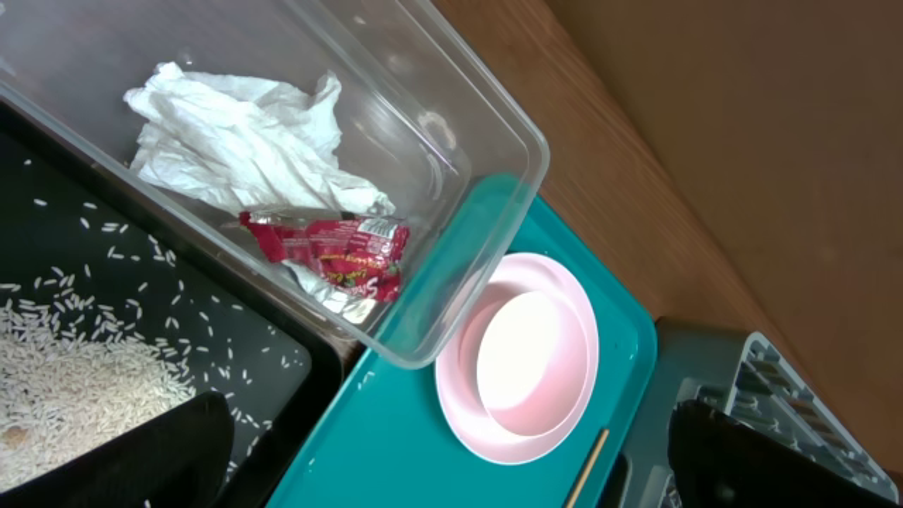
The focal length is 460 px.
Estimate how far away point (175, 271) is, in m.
0.288
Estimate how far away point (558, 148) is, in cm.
47.2
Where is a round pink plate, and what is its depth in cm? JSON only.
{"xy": [528, 273], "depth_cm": 42.5}
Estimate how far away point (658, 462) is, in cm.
45.4
